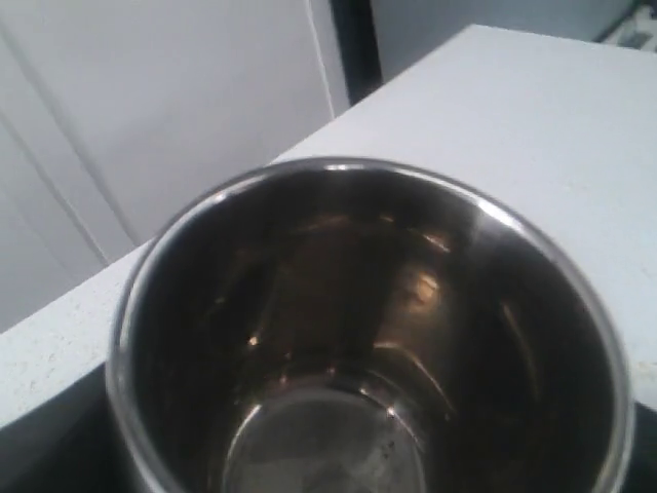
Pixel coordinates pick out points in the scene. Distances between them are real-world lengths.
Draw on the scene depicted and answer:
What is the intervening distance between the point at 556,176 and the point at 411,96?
8.92 inches

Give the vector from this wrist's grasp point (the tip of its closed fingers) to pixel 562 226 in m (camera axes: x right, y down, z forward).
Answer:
(0.192, -0.030, 0.300)

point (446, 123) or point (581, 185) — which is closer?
point (581, 185)

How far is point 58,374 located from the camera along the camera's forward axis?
0.40m

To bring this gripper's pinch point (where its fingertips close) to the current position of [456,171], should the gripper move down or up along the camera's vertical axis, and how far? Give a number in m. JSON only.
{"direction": "up", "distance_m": 0.084}

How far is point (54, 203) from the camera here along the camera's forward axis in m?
0.85

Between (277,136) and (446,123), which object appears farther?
(277,136)

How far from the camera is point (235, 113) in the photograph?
103.0 cm

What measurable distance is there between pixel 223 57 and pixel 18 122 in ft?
1.21

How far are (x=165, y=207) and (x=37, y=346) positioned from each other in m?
0.60

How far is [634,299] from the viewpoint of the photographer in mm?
356

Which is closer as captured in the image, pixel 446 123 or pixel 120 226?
pixel 446 123

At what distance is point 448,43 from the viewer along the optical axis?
731 mm

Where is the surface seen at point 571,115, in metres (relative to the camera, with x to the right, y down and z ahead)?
(0.257, -0.114, 0.537)

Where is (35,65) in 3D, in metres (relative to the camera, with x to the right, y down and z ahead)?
(-0.428, -0.232, 0.749)

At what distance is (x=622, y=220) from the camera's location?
0.41m

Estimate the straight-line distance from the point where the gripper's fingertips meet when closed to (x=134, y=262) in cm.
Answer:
41.7

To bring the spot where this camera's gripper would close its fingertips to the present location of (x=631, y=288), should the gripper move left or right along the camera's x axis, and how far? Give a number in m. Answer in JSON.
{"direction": "right", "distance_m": 0.215}

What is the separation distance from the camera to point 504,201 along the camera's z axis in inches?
17.91

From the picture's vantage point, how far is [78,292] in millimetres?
470

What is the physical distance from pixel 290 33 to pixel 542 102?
2.064 feet

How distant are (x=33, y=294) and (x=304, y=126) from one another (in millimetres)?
644

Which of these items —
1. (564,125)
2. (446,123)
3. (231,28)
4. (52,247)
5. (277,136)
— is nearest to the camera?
(564,125)

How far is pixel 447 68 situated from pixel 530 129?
0.603ft

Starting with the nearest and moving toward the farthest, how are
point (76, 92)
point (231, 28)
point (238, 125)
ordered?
point (76, 92) → point (231, 28) → point (238, 125)

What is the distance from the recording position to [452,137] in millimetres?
547

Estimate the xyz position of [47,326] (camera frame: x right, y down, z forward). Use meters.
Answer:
(-0.243, 0.089, 0.444)
